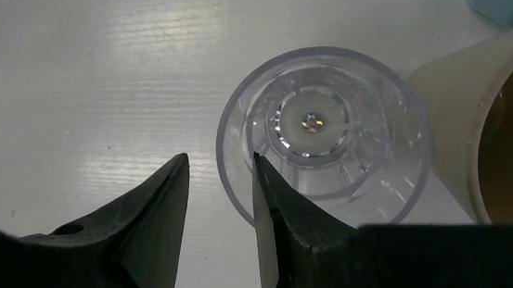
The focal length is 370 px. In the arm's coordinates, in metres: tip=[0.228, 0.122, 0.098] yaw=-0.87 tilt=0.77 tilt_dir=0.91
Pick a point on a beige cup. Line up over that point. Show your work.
Beige cup: at (468, 89)
Going straight down, the gripper lands at: (245, 136)
Gap right in the image ~ 0.085 m
Gap up in the image ~ 0.032 m
Image right, in the arm's axes = (cos(yaw), sin(yaw)) = (cos(-0.87), sin(-0.87)) = (0.645, -0.764)
Image up, in the arm's axes = (-sin(yaw), cos(yaw)) = (0.764, 0.645)
Move = gap right * image right + gap up * image up = 0.085 * (0.645, -0.764) + 0.032 * (0.764, 0.645) = (0.079, -0.044) m
Goal = tip + move = (0.228, 0.122) + (0.079, -0.044) = (0.307, 0.078) m
Distance to move = sqrt(0.079**2 + (-0.044)**2) = 0.090 m
Lined up to begin with (within 0.02 m)? 0.090 >= 0.02, so no
